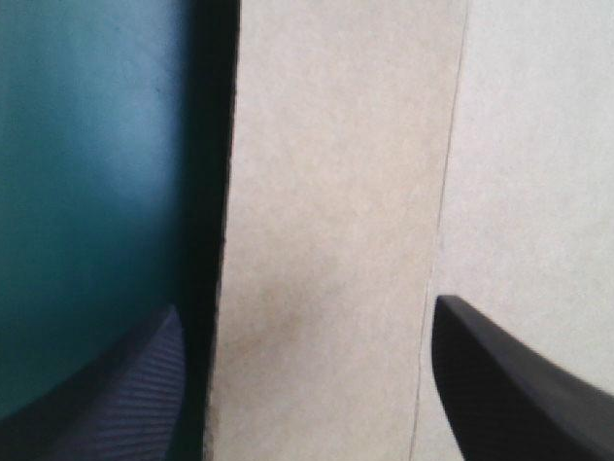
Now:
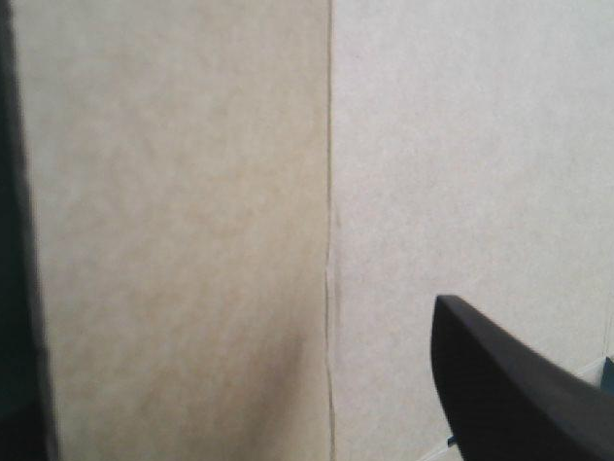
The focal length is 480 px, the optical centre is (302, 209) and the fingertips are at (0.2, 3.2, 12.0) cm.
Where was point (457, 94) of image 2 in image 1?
[543, 155]
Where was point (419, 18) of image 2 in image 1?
[520, 94]
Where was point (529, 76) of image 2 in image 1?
[603, 147]
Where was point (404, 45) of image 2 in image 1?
[507, 113]
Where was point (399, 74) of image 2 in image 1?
[501, 135]
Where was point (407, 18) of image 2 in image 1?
[511, 93]
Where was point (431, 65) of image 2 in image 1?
[526, 131]
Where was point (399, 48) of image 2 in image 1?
[503, 115]
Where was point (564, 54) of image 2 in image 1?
out of view
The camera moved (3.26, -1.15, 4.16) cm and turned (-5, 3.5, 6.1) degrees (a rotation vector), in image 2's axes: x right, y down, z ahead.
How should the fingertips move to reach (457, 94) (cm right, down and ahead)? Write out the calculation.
Same point in image 1: (543, 155)
Lens distortion: small
Without the rotation = (543, 155) rotated by (5, -3.5, -6.1) degrees = (502, 91)
Parallax in x = 502 − 457 = 45 px
Pixels from centre = 502 − 302 = 200 px
Depth = (focal length × move right − pixels from centre × move ahead) / parallax = (480 × 3.26 − 200 × 4.16) / 45 = (1564.8 − 832) / 45 = 732.8 / 45 = 16.3 cm
Right of the camera = (x − centre x) × depth / focal length = (457 − 302) × 16.3 / 480 = 5.3 cm
Down from the camera = (y − centre y) × depth / focal length = (94 − 209) × 16.3 / 480 = -3.9 cm
Offset = (right, down, depth) − fingertips = (5.3, -3.9, 16.3) − (0.2, 3.2, 12.0) = (5.1, -7.1, 4.3) cm
Between the fingers? no
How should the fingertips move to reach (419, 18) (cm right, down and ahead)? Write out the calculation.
Same point in image 1: (520, 94)
Lens distortion: small
Without the rotation = (520, 94) rotated by (5, -3.5, -6.1) degrees = (475, 31)
Parallax in x = 475 − 419 = 56 px
Pixels from centre = 475 − 302 = 173 px
Depth = (focal length × move right − pixels from centre × move ahead) / parallax = (480 × 3.26 − 173 × 4.16) / 56 = (1564.8 − 719.68) / 56 = 845.12 / 56 = 15.1 cm
Right of the camera = (x − centre x) × depth / focal length = (419 − 302) × 15.1 / 480 = 3.7 cm
Down from the camera = (y − centre y) × depth / focal length = (18 − 209) × 15.1 / 480 = -6.0 cm
Offset = (right, down, depth) − fingertips = (3.7, -6.0, 15.1) − (0.2, 3.2, 12.0) = (3.5, -9.2, 3.1) cm
Between the fingers? no
